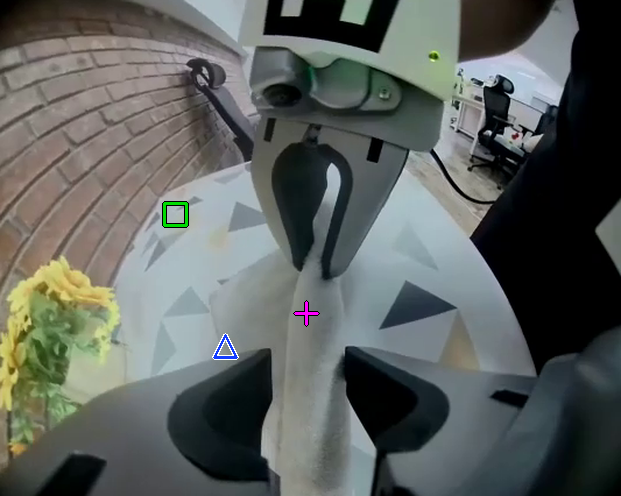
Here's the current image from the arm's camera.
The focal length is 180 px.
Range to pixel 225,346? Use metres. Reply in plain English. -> 0.146 m, roughly.
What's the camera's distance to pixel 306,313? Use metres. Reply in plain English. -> Roughly 0.100 m.
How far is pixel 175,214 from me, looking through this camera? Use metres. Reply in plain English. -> Depth: 0.330 m.
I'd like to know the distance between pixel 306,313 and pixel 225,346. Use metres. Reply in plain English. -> Best guess: 0.110 m.
